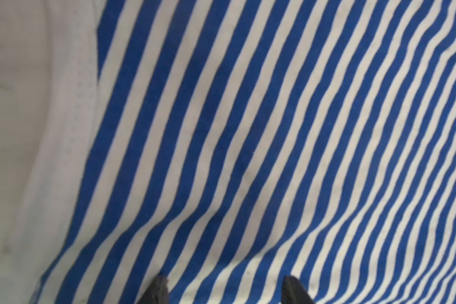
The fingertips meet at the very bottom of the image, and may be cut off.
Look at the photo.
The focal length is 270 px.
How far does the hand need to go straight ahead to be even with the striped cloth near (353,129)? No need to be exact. Around 4 cm forward.
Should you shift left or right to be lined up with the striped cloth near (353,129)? It's right for the striped cloth near (353,129).
